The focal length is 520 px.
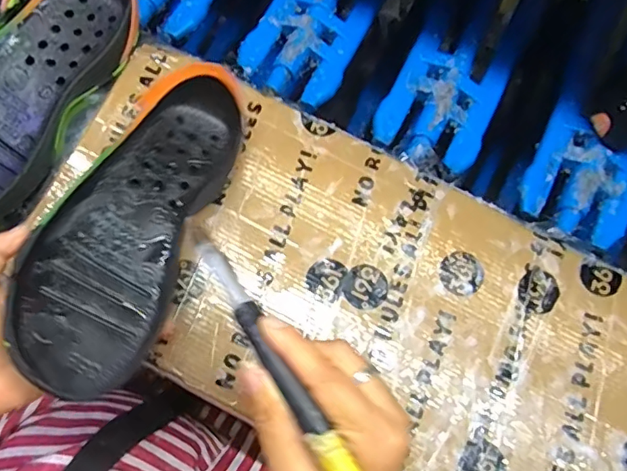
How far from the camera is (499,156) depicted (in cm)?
72.1

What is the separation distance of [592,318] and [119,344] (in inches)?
13.65

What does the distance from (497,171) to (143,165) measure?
1.661 feet

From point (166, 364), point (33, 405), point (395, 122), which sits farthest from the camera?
point (395, 122)

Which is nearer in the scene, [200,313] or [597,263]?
[200,313]

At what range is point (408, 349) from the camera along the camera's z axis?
387mm

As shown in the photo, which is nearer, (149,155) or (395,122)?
(149,155)

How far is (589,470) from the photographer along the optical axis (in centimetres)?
37.8

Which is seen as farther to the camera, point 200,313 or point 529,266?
point 529,266

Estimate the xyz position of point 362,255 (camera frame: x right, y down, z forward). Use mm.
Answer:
(36, 16, 403)

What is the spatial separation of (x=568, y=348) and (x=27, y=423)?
426mm

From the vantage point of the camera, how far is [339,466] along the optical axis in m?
0.215

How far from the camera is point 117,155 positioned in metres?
0.356

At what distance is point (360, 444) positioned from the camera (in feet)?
0.725

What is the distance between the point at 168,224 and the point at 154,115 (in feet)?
0.287

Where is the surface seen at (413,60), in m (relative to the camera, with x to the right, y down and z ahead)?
(0.091, -0.161, 0.514)

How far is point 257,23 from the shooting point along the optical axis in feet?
1.651

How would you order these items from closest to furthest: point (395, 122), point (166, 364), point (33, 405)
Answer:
point (166, 364), point (33, 405), point (395, 122)

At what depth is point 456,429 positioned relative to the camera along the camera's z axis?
0.376 metres

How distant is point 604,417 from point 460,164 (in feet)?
0.757

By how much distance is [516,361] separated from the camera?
0.396 meters

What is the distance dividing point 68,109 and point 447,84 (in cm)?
32.9

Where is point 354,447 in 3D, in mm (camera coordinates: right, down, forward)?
(18, 92, 221)
